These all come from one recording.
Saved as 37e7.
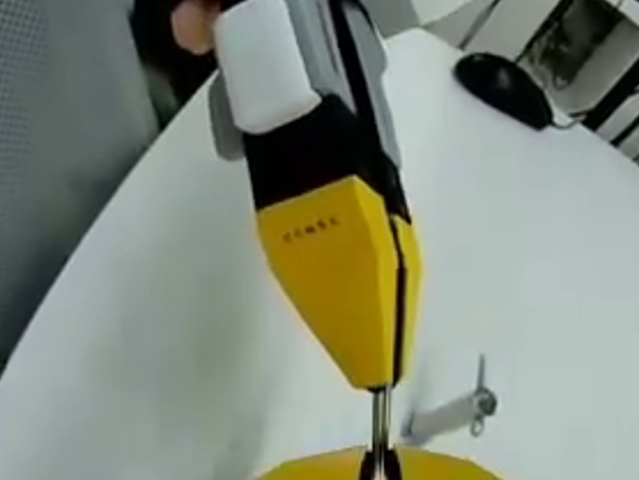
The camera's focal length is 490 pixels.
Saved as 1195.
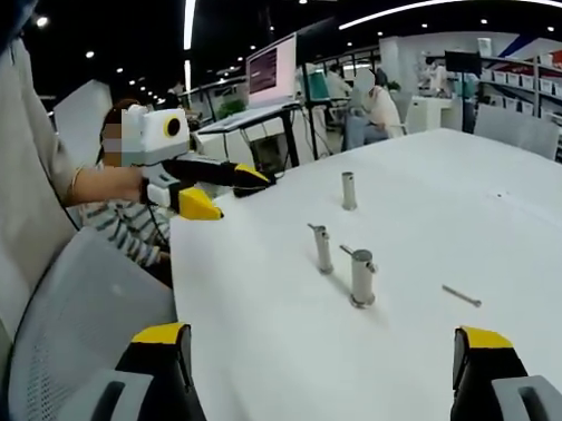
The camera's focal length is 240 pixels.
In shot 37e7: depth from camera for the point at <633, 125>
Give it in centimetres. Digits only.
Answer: 166.8
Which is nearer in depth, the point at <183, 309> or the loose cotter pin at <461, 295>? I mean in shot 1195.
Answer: loose cotter pin at <461, 295>
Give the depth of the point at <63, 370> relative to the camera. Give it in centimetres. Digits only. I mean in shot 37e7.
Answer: 19.9
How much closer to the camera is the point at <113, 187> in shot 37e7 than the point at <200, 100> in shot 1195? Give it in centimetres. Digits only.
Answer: 467.9
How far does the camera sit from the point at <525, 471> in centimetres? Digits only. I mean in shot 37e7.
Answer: 24.2
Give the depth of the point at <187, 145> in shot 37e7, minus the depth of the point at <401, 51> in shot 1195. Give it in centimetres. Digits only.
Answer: -387.6
